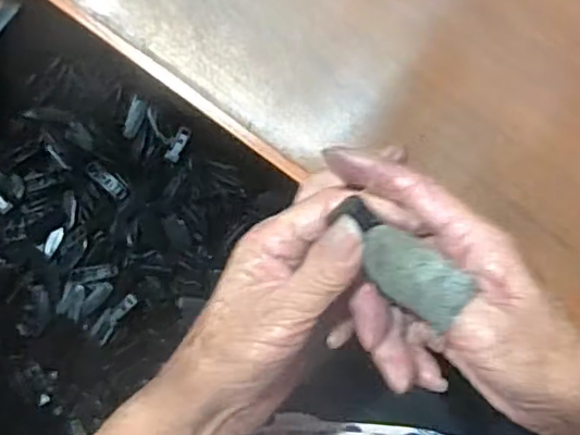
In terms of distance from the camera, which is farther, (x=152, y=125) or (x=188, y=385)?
(x=152, y=125)

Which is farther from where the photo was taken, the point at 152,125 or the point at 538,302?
the point at 152,125

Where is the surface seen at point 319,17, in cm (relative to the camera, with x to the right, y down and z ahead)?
(1.7, -11.9, 39.7)

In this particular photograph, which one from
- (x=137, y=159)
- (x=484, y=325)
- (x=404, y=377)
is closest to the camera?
(x=484, y=325)

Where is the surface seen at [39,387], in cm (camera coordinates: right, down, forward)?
(-33.9, 23.1, 89.0)

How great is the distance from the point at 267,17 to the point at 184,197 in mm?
440

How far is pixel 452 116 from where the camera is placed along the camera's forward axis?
1.285 ft

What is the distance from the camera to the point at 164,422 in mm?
296

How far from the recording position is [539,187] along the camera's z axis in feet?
1.288

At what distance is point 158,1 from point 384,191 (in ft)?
0.679

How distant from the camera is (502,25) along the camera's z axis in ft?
1.292

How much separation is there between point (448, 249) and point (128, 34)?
239mm

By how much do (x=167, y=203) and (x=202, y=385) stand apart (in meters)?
0.548

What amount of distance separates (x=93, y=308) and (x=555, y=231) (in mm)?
599

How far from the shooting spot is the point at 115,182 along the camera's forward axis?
0.800m

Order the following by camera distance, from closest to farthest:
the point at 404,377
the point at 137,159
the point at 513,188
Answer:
1. the point at 404,377
2. the point at 513,188
3. the point at 137,159

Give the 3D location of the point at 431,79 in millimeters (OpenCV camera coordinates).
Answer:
(83, -81, 392)

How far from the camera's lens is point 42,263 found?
831 mm

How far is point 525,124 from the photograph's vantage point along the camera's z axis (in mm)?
393

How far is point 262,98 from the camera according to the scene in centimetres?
39.8

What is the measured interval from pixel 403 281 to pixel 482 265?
0.111 ft

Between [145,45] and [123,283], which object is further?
[123,283]

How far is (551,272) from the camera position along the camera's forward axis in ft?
1.281
